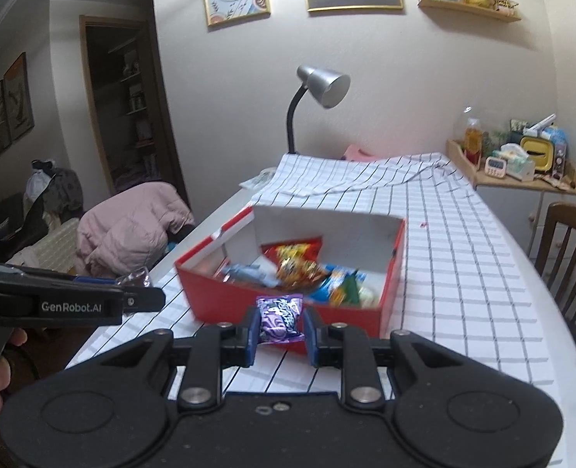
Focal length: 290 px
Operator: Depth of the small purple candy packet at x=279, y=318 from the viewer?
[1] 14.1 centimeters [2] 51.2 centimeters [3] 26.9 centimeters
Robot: 1
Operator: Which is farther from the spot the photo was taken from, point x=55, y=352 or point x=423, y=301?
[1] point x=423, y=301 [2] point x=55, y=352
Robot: 2
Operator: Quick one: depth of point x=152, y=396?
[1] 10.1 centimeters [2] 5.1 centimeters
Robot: 2
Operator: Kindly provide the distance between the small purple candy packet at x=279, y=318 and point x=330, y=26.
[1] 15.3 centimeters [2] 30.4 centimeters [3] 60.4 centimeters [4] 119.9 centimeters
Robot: 4
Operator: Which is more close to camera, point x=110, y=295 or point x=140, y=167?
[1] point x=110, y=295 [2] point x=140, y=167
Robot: 1
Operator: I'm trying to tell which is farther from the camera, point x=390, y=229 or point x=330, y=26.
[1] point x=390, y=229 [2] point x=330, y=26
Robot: 2
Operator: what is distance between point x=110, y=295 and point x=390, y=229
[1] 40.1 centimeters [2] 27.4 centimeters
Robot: 1
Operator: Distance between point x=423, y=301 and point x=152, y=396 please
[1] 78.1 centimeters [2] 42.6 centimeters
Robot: 2
